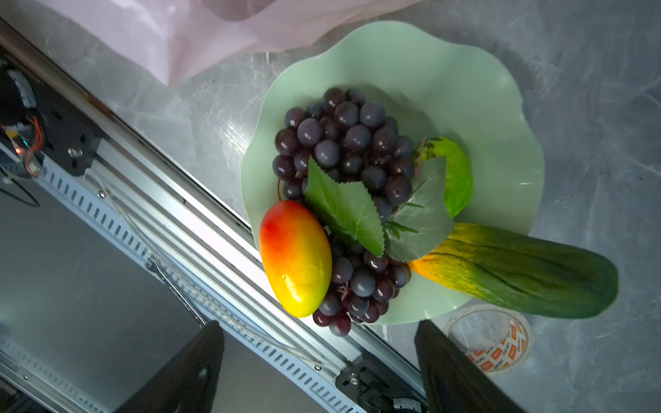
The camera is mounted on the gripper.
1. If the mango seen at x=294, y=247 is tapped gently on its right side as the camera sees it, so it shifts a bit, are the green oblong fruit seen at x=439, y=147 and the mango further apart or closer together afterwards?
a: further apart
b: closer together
a: further apart
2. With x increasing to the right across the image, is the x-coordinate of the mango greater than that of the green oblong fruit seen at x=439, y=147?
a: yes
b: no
b: no
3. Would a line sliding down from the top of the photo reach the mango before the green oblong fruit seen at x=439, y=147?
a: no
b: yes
a: no
